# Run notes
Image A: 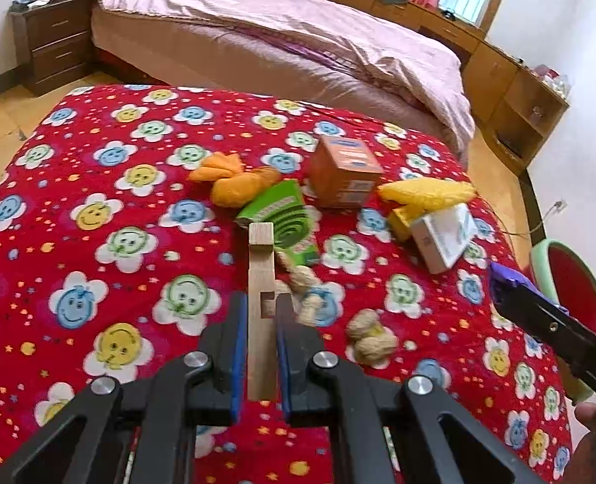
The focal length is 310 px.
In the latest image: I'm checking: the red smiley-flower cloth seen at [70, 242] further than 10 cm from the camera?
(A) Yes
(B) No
A
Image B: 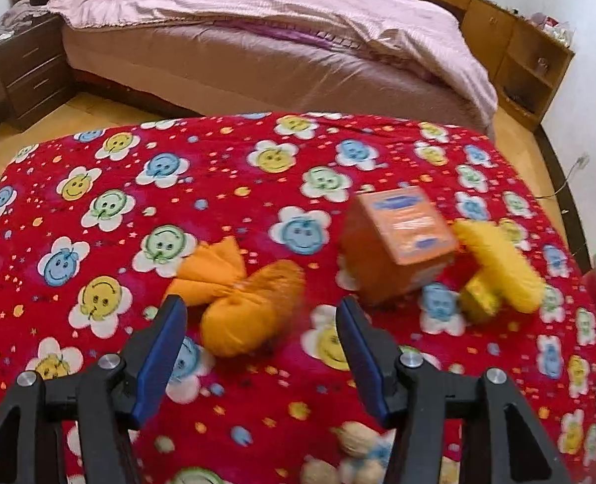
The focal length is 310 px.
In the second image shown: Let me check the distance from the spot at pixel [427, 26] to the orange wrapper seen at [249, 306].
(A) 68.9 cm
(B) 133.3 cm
B
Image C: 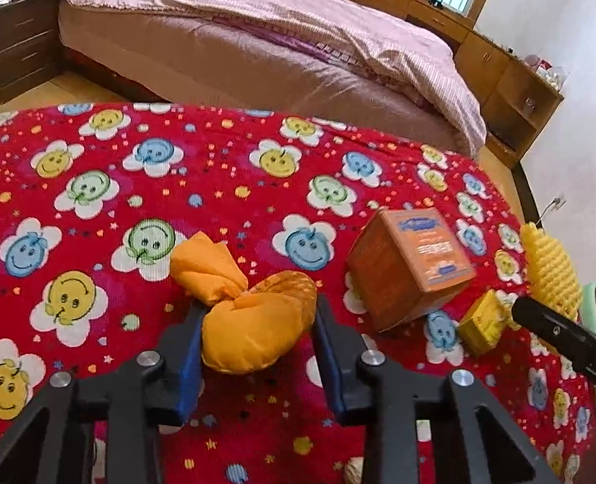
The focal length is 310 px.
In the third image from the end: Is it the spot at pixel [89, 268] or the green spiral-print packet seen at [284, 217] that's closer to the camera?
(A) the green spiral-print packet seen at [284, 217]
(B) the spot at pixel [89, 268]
B
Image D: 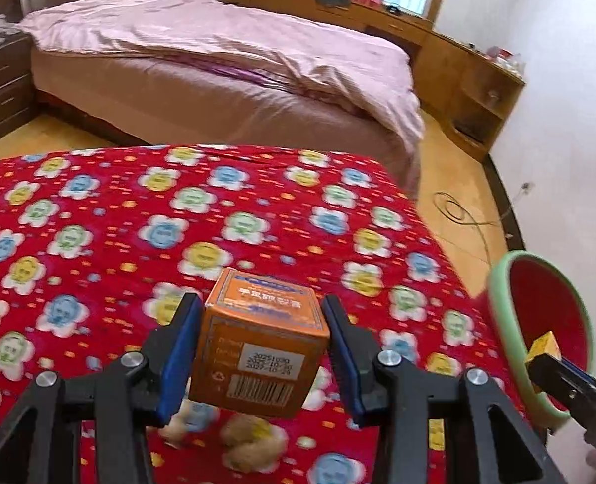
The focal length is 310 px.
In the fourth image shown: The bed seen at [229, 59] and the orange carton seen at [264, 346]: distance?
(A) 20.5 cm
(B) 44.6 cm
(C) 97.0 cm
C
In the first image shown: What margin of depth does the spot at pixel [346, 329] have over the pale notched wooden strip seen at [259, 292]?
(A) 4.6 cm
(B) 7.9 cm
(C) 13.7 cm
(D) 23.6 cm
B
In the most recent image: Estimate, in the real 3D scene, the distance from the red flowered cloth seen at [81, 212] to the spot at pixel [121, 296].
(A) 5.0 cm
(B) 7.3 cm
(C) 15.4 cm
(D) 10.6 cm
D
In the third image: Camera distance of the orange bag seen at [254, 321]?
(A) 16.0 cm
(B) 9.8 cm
B
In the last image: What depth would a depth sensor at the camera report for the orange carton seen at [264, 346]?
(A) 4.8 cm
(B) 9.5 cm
B
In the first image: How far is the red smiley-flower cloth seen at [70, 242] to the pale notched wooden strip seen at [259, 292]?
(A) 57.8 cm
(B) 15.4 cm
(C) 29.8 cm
B
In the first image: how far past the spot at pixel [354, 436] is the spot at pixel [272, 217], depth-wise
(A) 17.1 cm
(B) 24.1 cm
A
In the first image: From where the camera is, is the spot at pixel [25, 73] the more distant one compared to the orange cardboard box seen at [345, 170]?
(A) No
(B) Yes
B
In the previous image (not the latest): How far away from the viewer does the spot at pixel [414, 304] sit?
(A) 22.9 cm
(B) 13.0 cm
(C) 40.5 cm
B
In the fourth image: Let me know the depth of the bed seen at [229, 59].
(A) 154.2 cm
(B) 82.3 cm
B
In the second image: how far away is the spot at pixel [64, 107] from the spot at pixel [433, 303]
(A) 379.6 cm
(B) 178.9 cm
B
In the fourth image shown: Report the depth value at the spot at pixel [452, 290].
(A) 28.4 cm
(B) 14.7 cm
A
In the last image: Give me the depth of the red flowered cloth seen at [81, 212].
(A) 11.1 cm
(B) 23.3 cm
B
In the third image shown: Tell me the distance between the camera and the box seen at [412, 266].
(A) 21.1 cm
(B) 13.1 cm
B
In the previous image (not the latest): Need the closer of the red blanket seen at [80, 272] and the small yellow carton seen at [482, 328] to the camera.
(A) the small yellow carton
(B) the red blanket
B
